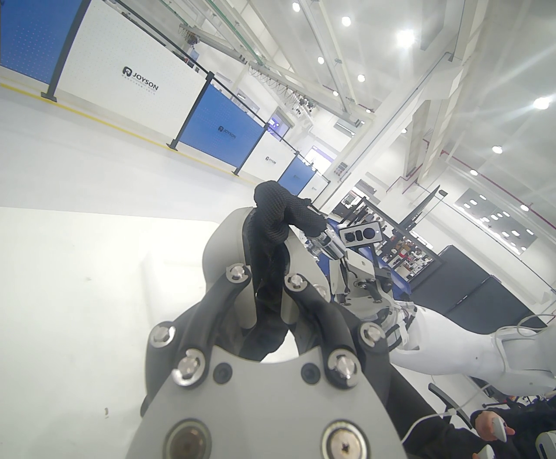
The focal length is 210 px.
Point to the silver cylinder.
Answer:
[328,244]

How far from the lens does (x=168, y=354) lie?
2.61 inches

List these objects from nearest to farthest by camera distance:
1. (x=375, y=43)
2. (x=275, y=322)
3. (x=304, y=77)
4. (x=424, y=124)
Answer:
(x=275, y=322), (x=375, y=43), (x=424, y=124), (x=304, y=77)

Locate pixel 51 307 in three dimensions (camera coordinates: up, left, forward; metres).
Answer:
(-0.110, 0.315, 0.277)

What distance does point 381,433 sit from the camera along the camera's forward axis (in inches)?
1.90

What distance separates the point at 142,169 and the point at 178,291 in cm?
224.8

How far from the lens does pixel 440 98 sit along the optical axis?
9.887 ft

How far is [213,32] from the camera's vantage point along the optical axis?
14.912 feet

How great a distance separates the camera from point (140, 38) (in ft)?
7.059

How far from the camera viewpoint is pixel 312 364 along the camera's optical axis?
2.54 inches

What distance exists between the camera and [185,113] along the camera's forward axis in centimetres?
303.0

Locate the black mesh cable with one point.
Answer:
(278, 208)

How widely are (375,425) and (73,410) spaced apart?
337 mm

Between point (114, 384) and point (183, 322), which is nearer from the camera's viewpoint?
point (183, 322)

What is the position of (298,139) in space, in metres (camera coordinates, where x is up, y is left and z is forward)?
(2.697, -0.835, 6.137)

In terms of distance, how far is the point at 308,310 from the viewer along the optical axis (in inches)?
3.40

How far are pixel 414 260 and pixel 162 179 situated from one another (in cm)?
374.7

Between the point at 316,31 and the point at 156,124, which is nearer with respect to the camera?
the point at 156,124

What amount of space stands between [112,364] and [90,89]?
128.40 inches
